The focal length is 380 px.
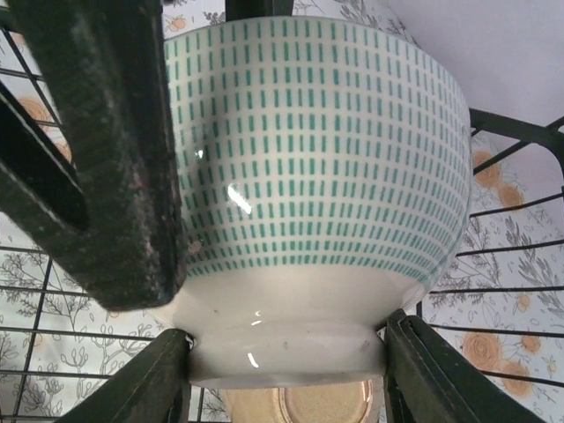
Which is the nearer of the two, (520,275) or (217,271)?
(217,271)

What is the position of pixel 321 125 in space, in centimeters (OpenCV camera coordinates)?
(0.7, -1.6, 7.1)

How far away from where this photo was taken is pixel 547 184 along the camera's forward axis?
38.8 centimetres

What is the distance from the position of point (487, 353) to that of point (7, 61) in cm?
49.1

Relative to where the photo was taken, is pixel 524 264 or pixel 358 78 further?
pixel 524 264

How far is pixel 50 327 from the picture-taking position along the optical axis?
0.879 feet

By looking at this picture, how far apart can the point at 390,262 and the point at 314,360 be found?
0.087 feet

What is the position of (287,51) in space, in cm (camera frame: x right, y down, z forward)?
(0.1, -2.9, 7.0)

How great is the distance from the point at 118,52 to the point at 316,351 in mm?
66

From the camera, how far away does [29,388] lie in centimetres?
25.5

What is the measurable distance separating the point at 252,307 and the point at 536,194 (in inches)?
16.66

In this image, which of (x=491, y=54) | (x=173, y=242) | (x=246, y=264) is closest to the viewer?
(x=173, y=242)

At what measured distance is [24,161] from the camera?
0.176ft

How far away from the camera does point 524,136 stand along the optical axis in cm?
22.2

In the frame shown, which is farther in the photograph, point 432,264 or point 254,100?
point 432,264

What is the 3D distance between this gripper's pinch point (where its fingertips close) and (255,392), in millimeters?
142

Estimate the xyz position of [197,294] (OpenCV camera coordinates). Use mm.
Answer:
(-18, 18, 80)

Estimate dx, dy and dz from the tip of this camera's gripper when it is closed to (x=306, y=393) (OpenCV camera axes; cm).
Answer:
(1.4, 7.0, 12.1)

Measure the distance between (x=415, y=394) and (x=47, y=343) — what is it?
280 millimetres

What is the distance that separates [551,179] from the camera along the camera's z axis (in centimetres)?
38.3

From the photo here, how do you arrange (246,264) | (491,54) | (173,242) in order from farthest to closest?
(491,54)
(246,264)
(173,242)

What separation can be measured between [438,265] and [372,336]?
0.024 meters

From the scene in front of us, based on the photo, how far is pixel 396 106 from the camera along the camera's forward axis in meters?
0.075

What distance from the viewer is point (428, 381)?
0.221 feet

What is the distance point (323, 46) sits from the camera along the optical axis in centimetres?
7.0

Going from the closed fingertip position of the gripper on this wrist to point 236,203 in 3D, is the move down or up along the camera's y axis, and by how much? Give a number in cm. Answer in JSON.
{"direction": "up", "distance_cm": 3.6}

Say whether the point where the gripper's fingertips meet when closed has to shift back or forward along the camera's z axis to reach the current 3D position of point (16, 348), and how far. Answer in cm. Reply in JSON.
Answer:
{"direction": "forward", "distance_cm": 16.4}
